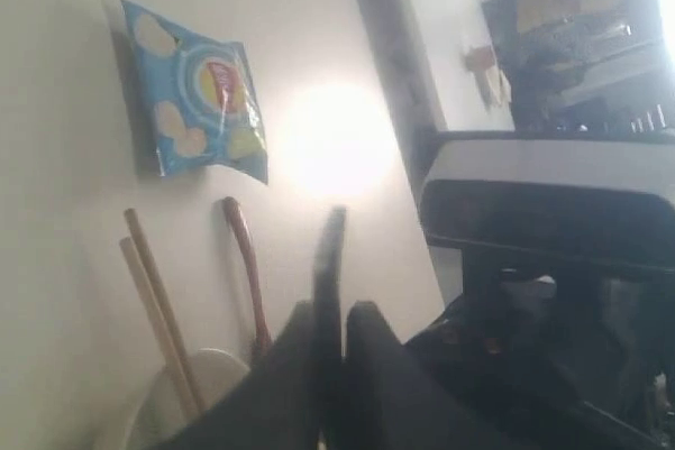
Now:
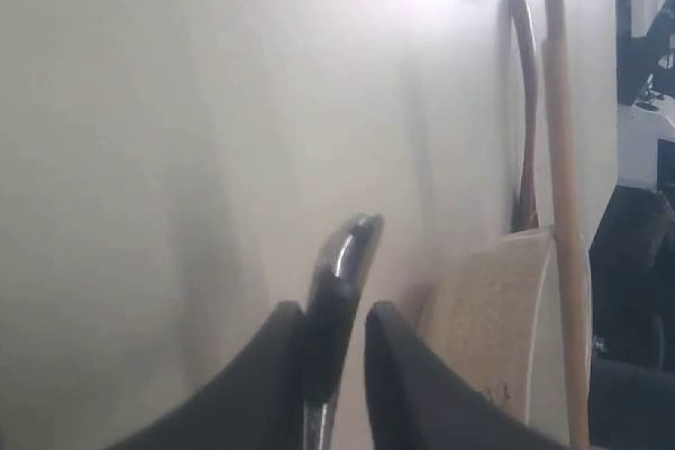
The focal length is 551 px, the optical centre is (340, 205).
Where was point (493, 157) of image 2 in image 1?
[214, 317]
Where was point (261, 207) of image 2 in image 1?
out of view
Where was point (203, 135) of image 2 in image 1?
out of view
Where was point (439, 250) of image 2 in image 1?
[134, 394]
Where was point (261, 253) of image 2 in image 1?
out of view
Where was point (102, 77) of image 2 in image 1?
out of view
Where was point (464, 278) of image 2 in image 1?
[123, 409]
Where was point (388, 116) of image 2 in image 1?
[55, 299]
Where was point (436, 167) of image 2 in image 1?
[126, 330]
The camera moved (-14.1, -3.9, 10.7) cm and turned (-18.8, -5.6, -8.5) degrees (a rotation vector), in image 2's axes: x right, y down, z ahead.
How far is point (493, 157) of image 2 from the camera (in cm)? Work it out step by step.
Same point in image 1: (214, 317)
Lens distortion: small
Without the rotation = (214, 317) rotated by (18.8, 5.6, 8.5) degrees = (269, 119)
Shift in x = 269 - 493 = -224 px
Pixels from centre = 269 - 340 = -71 px
Depth = (focal length · move right - pixels from centre · move ahead) / shift = (551 · (-14.1) - (-71) · 10.7) / (-224) = (-7769.1 - (-759.7)) / (-224) = -7009.4 / (-224) = 31.3 cm
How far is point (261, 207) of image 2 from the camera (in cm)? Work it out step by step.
Same point in image 1: out of view, so can't triangulate
Depth ≈ 14.8 cm
